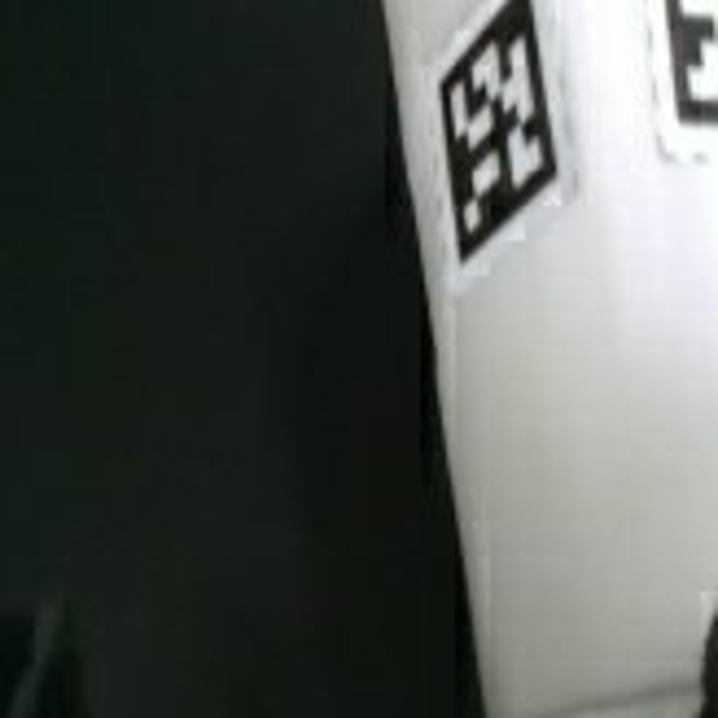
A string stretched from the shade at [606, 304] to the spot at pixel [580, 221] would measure 8 millimetres.
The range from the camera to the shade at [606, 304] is 98 millimetres.
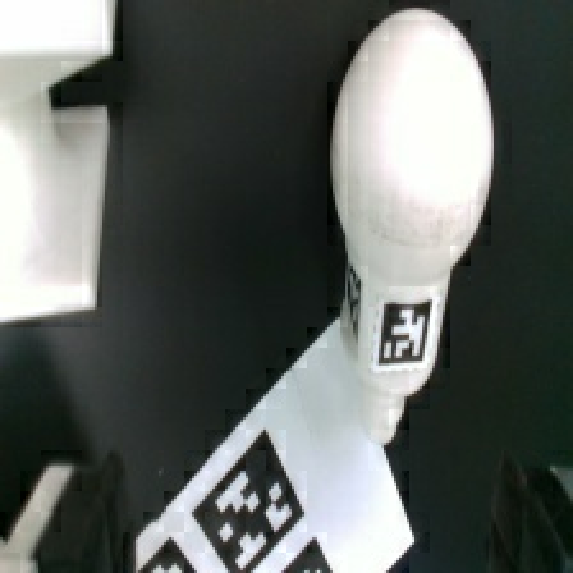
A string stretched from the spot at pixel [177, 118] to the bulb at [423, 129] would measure 94 millimetres.
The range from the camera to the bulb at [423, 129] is 134 millimetres.
